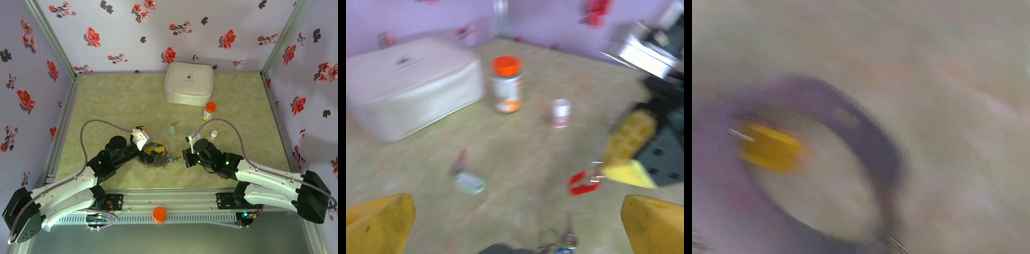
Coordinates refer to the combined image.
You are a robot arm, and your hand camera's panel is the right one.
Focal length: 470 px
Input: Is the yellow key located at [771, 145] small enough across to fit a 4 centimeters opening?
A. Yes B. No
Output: A
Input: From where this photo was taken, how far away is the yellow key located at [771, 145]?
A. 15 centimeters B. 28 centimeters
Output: B
